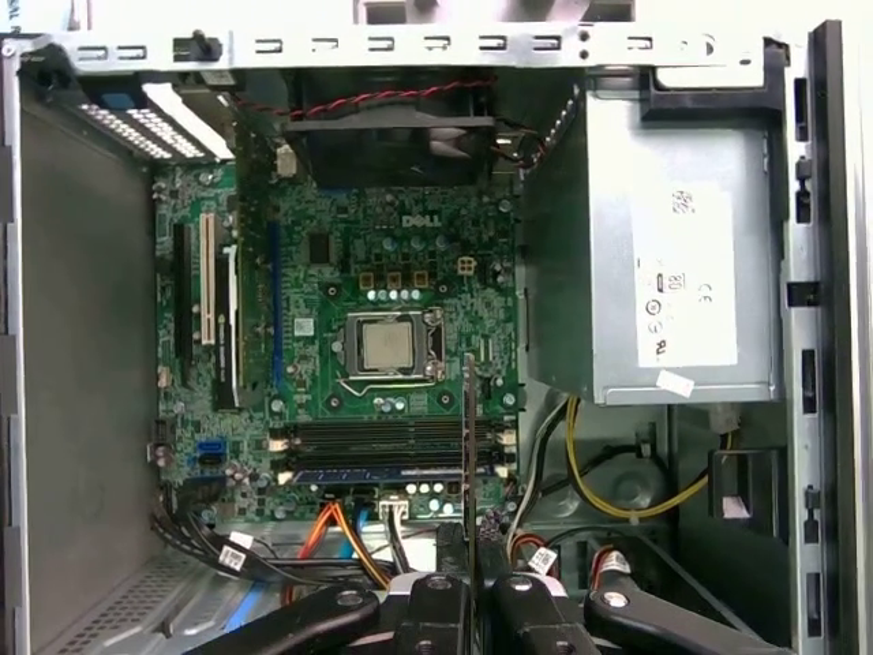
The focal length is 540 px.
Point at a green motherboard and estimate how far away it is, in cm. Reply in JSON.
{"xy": [322, 314], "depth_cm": 36.7}
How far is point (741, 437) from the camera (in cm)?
27.4
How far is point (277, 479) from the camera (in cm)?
36.3
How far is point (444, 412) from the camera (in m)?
0.37
